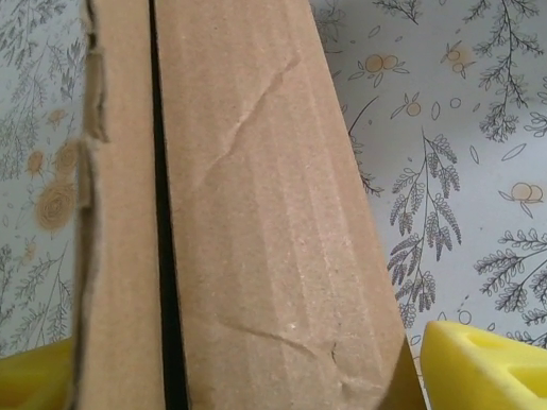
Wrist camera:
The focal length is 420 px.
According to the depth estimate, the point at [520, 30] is 23.1 cm from the camera.
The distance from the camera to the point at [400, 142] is 23.9 cm.
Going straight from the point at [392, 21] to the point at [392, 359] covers 24.0 cm.
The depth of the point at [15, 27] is 44.0 cm.
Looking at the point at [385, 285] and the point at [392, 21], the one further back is the point at [392, 21].
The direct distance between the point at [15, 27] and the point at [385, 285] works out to 51.1 cm.
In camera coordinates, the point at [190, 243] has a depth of 8.1 cm.
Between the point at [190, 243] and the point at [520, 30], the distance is 24.1 cm.
